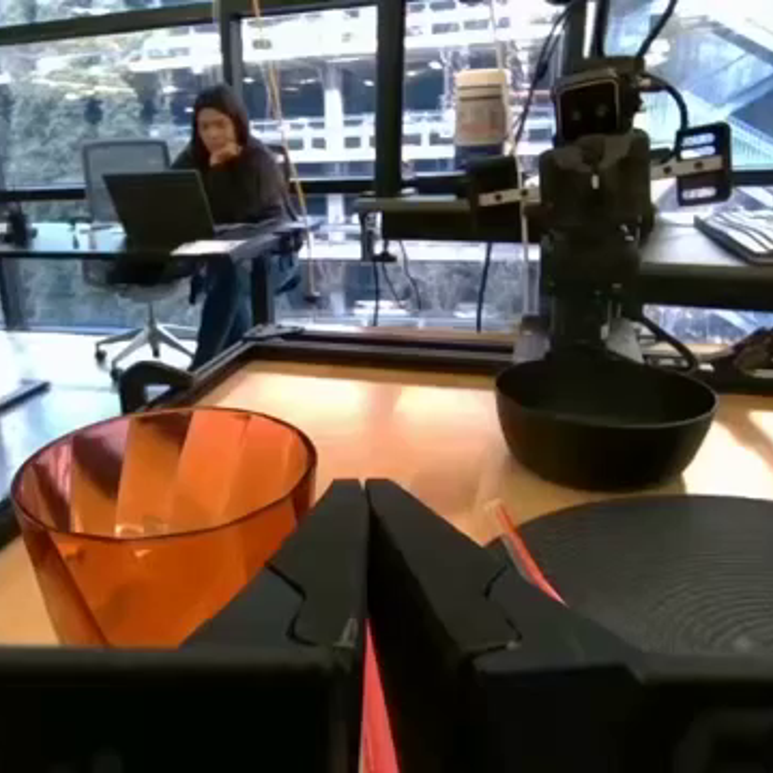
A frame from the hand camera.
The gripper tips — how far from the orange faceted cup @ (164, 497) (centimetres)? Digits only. 11
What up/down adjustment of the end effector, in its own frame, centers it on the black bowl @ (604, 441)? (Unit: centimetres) 13 down
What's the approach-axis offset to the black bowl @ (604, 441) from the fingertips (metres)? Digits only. 0.33
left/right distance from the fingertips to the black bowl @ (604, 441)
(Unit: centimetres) 20 right
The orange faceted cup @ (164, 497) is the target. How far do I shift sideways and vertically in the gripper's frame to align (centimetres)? 5 left, 5 down
